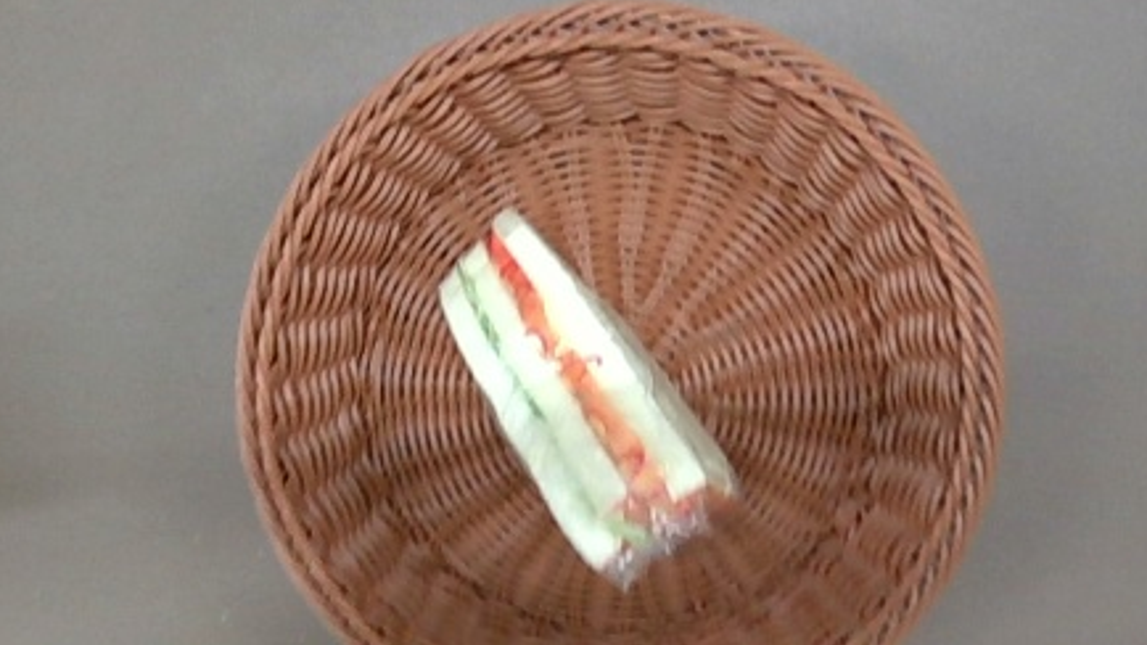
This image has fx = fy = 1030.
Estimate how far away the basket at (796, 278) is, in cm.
38.8
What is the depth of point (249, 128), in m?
0.423
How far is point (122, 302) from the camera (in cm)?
43.8
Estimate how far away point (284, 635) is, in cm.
47.0
